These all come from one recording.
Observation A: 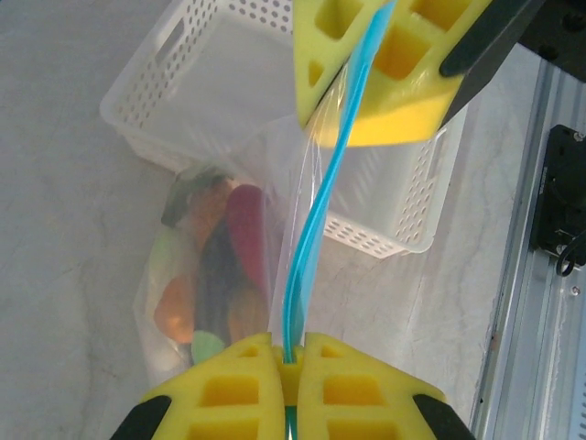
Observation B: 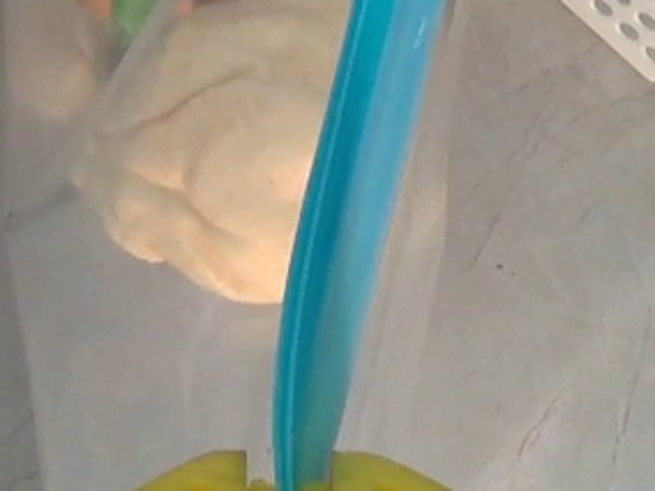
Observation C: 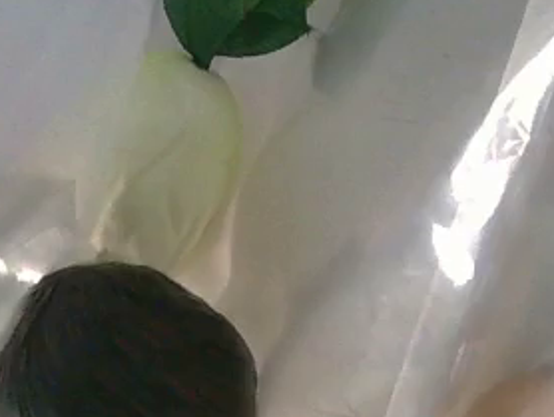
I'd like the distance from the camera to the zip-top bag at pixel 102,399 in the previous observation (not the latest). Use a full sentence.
The distance from the camera to the zip-top bag at pixel 102,399 in the previous observation (not the latest) is 0.343 m.
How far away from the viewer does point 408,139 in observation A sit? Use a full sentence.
The scene depth at point 408,139 in observation A is 0.103 m.
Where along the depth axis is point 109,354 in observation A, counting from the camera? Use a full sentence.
Point 109,354 in observation A lies at roughly 0.345 m from the camera.
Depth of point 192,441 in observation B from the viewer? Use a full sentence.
Point 192,441 in observation B lies at roughly 0.349 m from the camera.
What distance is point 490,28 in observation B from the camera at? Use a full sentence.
The z-distance from the camera to point 490,28 in observation B is 0.383 m.
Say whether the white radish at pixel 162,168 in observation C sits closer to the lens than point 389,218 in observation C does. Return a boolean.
true
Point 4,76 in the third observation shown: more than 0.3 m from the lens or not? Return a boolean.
false
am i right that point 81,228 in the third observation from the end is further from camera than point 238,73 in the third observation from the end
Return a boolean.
false
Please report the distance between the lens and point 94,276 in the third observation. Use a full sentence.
The distance between the lens and point 94,276 in the third observation is 0.152 m.
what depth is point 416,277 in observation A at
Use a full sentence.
The range from the camera to point 416,277 in observation A is 0.414 m.
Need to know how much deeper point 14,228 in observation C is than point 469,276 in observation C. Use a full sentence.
Point 14,228 in observation C is farther from the camera than point 469,276 in observation C by 0.037 m.
